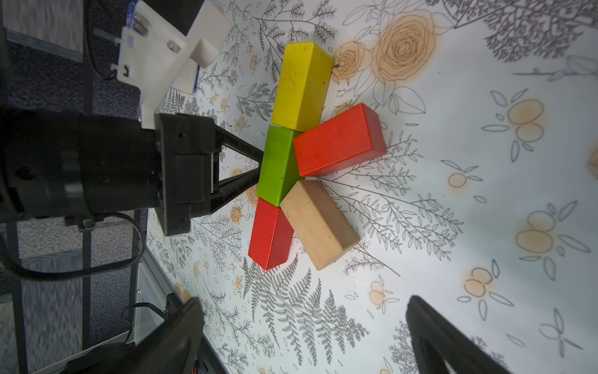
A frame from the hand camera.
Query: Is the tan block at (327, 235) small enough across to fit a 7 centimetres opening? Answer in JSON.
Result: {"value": true}
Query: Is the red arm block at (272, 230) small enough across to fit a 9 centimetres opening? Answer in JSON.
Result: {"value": true}
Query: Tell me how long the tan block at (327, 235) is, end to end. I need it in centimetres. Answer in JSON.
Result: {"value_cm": 6.0}
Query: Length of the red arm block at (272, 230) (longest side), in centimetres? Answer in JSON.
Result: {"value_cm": 5.7}
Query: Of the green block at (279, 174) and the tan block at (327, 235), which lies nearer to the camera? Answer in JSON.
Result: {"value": "tan block"}
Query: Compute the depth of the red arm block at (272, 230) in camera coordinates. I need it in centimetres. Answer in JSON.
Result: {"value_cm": 18.3}
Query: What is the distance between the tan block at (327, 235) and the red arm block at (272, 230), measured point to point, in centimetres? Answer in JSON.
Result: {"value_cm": 5.5}
